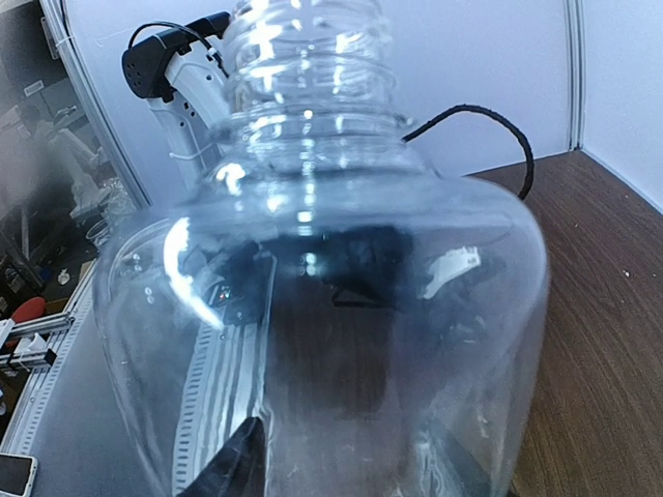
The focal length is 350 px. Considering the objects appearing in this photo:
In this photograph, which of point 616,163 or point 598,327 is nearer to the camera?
point 598,327

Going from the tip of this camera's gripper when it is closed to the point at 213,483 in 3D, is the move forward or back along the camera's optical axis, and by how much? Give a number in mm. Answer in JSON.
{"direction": "back", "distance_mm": 34}

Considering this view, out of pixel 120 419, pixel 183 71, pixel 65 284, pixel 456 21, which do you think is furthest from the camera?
pixel 65 284

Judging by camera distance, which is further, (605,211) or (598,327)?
(605,211)

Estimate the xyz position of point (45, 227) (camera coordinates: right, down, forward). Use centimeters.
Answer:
(-295.0, -19.4, 270.1)

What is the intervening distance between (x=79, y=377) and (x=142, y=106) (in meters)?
0.53

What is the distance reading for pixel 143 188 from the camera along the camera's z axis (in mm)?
687

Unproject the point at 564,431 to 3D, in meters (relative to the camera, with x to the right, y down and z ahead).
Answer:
(0.229, 0.187, 0.269)

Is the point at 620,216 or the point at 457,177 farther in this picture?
the point at 457,177

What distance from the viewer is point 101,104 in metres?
0.56

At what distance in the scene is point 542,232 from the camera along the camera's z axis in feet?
1.62

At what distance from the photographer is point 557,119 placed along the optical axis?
673mm

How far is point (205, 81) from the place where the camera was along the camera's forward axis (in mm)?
309

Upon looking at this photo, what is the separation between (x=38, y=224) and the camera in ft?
8.59

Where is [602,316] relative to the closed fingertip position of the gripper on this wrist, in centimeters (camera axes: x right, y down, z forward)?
(33.3, 3.4, 25.8)

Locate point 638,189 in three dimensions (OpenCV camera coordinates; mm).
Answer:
(582, -109, 498)

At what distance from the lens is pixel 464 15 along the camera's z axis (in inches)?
21.14

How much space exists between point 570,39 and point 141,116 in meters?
0.92

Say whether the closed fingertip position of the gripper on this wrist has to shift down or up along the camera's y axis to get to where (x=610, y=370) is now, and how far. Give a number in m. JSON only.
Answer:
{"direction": "down", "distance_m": 0.085}

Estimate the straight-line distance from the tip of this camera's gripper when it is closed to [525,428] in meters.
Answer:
0.30

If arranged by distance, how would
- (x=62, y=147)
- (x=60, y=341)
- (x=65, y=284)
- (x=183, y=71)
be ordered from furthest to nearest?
(x=65, y=284) > (x=62, y=147) > (x=60, y=341) > (x=183, y=71)

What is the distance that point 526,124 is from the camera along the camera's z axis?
2.223 feet

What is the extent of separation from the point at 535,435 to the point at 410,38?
25.23 inches

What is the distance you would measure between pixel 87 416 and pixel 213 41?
567mm

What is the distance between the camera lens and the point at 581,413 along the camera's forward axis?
0.901 ft

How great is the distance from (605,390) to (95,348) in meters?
0.79

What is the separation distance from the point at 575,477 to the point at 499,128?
2.190 feet
